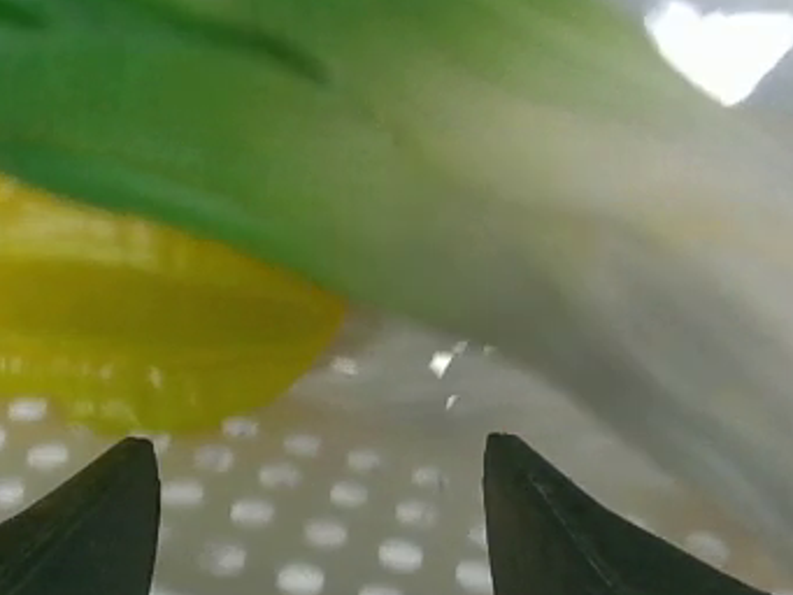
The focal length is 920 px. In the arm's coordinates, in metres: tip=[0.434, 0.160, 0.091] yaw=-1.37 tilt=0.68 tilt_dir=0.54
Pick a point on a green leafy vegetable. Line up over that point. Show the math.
Green leafy vegetable: pixel (187, 1)
Going straight down, the gripper lands at: (410, 351)
Offset right in the picture ~ -0.012 m
Offset up in the picture ~ 0.069 m
Picture right, in the arm's axes = (cos(yaw), sin(yaw)) = (cos(-1.37), sin(-1.37)) = (0.199, -0.980)
Picture up, in the arm's axes = (-sin(yaw), cos(yaw)) = (0.980, 0.199)
Move = offset right * picture right + offset up * picture up = -0.012 * (0.199, -0.980) + 0.069 * (0.980, 0.199) = (0.065, 0.025) m
Target = tip + move = (0.434, 0.160) + (0.065, 0.025) = (0.499, 0.185) m
Length of the move = sqrt(0.065**2 + 0.025**2) = 0.070 m
Lined up already (within 0.02 m)? 0.070 >= 0.02, so no
